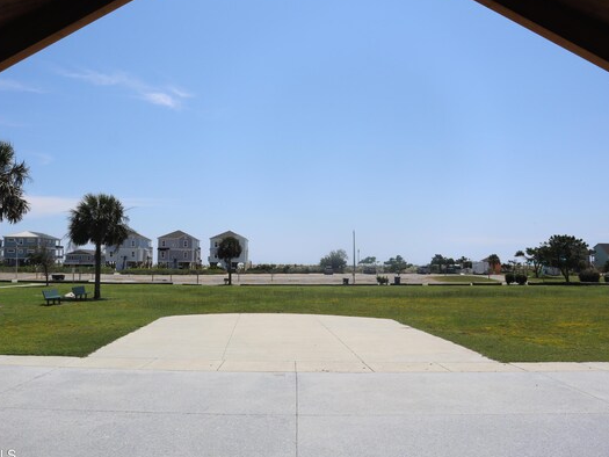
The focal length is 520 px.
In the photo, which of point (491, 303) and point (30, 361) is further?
point (491, 303)

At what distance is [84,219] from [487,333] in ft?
90.7

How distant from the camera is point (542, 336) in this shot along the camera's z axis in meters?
16.1

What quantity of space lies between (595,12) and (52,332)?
1594 cm

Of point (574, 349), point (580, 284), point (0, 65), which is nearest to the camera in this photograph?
point (0, 65)

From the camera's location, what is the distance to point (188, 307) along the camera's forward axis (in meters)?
26.8

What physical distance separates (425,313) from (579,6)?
19.6m

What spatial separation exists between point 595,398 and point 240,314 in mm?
16253

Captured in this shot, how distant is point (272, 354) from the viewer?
1233 cm

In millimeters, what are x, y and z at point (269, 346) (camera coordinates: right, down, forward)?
(-918, 3079, 13635)

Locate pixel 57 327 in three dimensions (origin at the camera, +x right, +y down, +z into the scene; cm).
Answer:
(-833, 334, 1728)

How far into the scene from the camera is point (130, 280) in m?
67.0

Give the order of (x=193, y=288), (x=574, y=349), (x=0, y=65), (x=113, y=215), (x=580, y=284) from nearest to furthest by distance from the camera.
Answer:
(x=0, y=65) < (x=574, y=349) < (x=113, y=215) < (x=193, y=288) < (x=580, y=284)

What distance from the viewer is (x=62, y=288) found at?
155 ft

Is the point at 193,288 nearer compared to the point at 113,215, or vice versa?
the point at 113,215

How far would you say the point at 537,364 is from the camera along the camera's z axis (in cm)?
1108

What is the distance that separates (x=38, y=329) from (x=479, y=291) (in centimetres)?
3537

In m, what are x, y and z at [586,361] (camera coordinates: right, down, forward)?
(6.08, 2.87, 11.55)

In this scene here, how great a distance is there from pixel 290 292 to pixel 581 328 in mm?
24563

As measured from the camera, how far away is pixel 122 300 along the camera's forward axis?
103 feet

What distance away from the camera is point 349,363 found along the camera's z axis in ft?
36.8

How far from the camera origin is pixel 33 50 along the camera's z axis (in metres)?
5.80

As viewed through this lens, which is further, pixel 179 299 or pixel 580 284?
pixel 580 284
